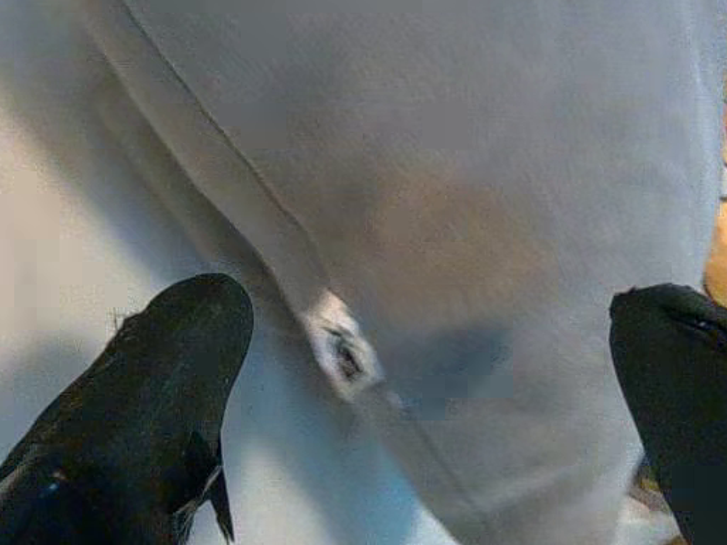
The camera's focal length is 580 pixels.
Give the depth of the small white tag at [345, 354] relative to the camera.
It's about 13.2 centimetres away.
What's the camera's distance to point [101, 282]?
Point [101, 282] sits about 18.0 centimetres away.
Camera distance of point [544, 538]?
Its depth is about 15.6 centimetres.
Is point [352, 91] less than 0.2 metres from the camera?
Yes.
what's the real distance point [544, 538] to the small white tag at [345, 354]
Straight line: 8.0 centimetres.
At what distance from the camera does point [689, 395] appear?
Close to 8.0 centimetres.
